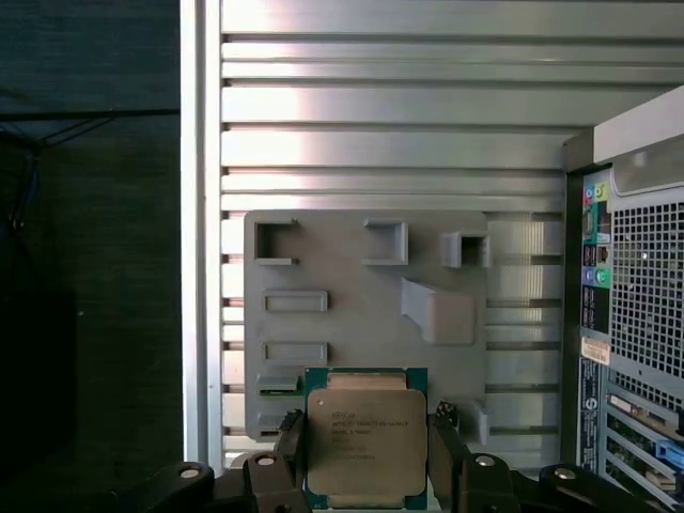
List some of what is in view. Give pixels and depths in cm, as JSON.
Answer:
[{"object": "grey fixture tray", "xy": [353, 257], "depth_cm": 37.8}, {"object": "cpu", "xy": [363, 449], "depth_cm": 15.2}]

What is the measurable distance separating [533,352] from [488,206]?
14.1 cm

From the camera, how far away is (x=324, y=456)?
152mm

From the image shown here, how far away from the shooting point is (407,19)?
0.377 metres

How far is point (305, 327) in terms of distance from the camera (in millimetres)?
379

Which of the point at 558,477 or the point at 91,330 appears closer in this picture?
the point at 558,477

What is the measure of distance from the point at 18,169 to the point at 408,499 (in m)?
1.378

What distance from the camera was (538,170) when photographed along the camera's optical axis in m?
0.383

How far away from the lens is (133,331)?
3.983 feet

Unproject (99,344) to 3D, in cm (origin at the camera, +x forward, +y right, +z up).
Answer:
(121.6, -69.7, -23.8)

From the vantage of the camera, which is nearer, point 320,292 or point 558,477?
point 558,477

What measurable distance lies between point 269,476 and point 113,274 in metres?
1.277

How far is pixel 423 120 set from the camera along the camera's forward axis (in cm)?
38.0

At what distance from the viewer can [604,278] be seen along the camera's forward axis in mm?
338

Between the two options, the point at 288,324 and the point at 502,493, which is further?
the point at 288,324

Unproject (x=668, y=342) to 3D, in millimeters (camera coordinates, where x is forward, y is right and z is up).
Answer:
(273, 214, -52)

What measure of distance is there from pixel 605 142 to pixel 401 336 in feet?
0.730

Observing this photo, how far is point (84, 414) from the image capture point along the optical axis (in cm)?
122.8
